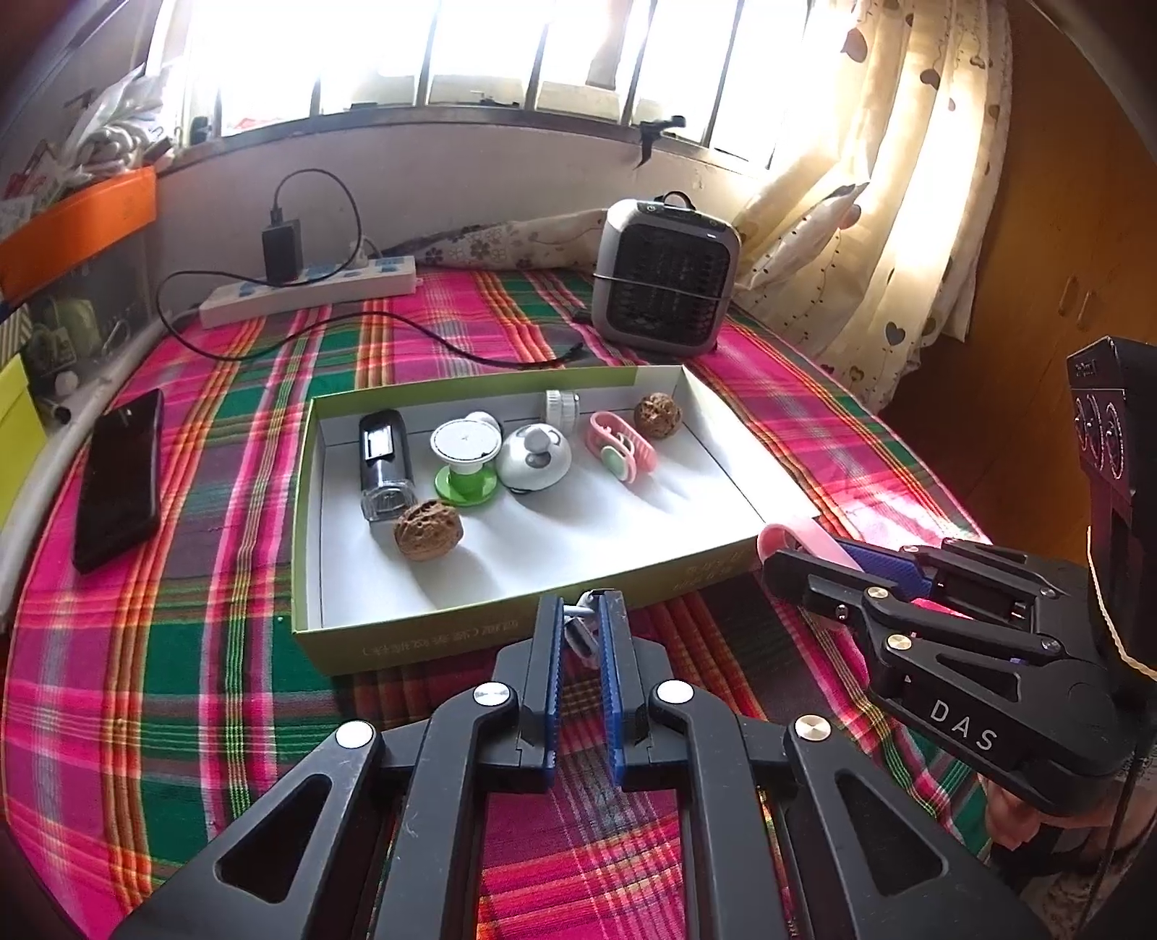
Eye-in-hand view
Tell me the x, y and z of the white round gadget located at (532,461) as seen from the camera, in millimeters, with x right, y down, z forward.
(-23, -15, 223)
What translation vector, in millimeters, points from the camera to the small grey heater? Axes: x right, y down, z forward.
(72, -181, 331)
